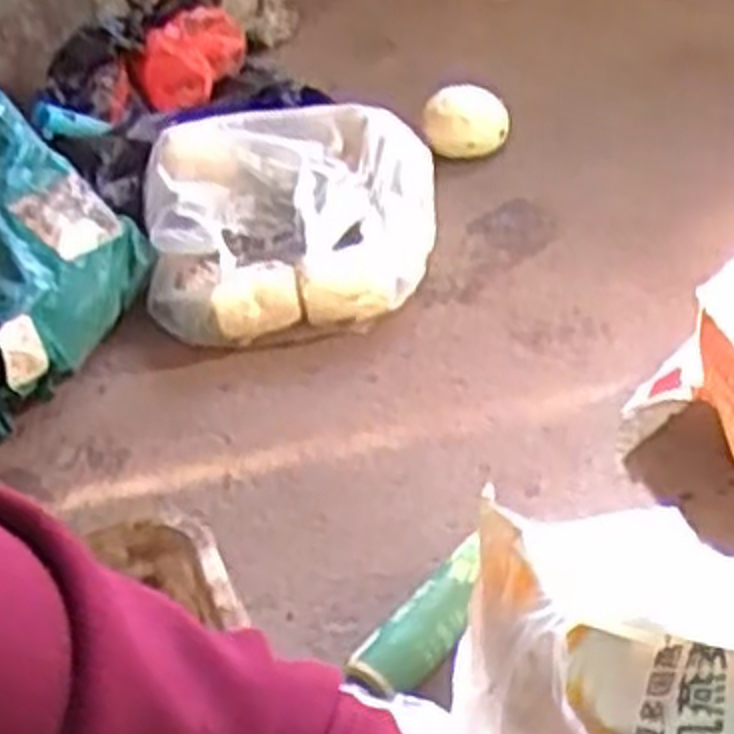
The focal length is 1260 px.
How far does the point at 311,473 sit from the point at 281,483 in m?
0.029

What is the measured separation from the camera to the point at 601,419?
44.32 inches

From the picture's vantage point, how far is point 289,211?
1452 mm

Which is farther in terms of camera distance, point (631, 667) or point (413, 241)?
point (413, 241)

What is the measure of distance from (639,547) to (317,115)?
0.939 meters

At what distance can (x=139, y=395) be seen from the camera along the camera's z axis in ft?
4.299

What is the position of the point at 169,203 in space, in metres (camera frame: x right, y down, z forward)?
(-0.211, -0.176, 1.461)

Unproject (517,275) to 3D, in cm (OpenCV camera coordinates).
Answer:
(16.1, -9.7, 134.9)

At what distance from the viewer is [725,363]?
2.903 ft

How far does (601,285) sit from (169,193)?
1.604 feet

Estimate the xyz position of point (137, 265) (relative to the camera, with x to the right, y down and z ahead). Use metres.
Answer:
(-0.237, -0.104, 1.408)

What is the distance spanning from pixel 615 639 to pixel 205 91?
3.531 feet

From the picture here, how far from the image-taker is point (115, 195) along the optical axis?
58.28 inches

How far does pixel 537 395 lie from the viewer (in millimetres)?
1175

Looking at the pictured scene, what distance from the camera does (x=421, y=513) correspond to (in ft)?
3.471

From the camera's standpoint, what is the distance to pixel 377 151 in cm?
145.3

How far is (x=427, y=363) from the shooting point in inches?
49.39

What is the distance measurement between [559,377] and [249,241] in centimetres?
42.7

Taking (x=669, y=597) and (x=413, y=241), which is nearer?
(x=669, y=597)

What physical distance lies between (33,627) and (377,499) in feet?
2.644
